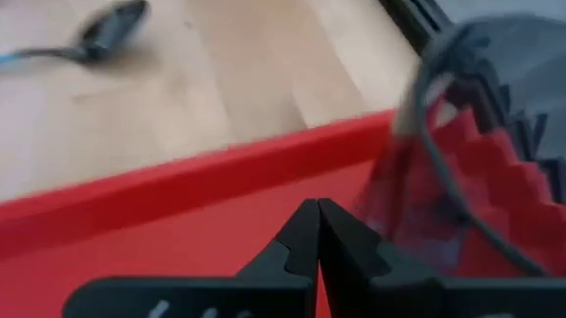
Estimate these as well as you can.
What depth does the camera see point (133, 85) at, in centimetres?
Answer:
Approximately 21.4 cm
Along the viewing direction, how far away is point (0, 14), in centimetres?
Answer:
Approximately 23.3 cm
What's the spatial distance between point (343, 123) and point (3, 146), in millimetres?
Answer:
Approximately 200 mm
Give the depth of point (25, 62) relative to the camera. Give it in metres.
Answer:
Approximately 0.214 m
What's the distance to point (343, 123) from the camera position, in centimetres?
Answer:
Approximately 18.9 cm
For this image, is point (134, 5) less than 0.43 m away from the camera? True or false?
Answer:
True
